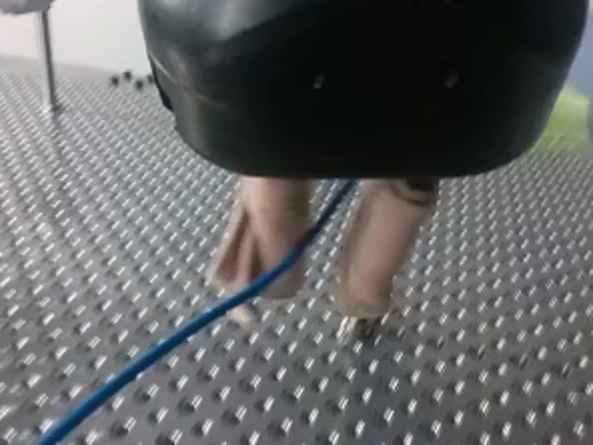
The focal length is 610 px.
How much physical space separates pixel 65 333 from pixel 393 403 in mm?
161

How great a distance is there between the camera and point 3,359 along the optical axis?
10.88 inches

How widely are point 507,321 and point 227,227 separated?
0.185m

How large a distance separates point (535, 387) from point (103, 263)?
0.799ft

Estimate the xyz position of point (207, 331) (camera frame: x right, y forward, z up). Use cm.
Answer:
(-4.5, 30.6, -5.5)

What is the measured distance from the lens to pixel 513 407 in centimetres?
27.6

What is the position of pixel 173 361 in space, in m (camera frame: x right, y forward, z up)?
(-0.058, 0.284, -0.065)

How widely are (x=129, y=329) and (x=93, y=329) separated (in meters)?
0.017

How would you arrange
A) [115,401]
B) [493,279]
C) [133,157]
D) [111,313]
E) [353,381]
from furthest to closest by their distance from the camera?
[133,157]
[493,279]
[111,313]
[353,381]
[115,401]

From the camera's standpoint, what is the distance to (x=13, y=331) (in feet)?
0.975

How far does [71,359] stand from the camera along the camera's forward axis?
0.280 metres

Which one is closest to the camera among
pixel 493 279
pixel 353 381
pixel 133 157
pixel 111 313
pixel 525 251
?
pixel 353 381

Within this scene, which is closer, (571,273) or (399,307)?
(399,307)

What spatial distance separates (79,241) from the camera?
1.226ft

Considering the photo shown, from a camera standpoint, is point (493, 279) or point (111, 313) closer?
point (111, 313)

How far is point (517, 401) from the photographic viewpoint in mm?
280

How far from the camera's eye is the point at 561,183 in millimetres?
520

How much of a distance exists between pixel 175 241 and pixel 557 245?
10.14 inches

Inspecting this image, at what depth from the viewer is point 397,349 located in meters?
0.306

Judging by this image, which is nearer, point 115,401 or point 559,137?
point 115,401

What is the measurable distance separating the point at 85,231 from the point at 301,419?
20.5 cm

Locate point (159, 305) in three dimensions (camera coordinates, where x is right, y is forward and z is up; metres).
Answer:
(-0.073, 0.323, -0.044)

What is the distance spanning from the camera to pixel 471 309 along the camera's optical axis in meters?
0.345
